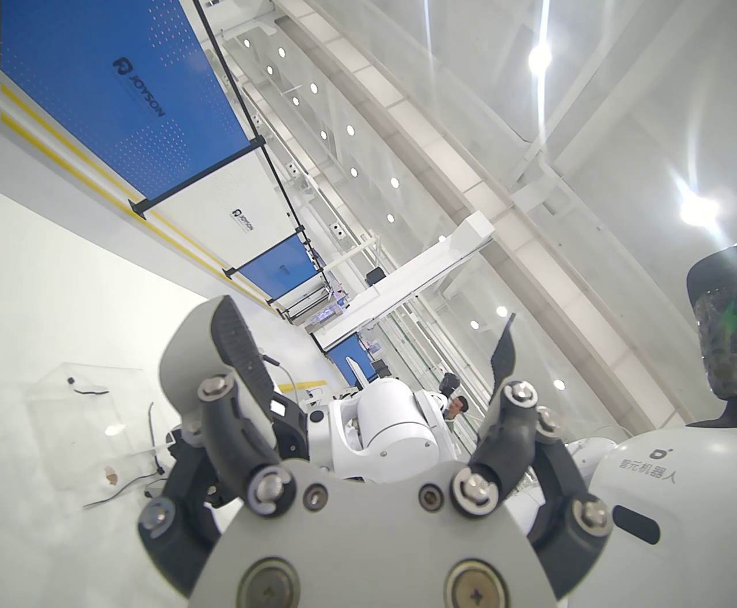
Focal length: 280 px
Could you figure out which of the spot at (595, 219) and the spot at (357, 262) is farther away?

spot at (357, 262)

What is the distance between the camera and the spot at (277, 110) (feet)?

21.6

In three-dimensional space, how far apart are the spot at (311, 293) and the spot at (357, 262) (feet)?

7.7

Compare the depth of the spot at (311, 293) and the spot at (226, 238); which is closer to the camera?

spot at (226, 238)

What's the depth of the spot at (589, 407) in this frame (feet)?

15.6

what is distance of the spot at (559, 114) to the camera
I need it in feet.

10.4

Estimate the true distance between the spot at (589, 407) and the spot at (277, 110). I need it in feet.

30.5

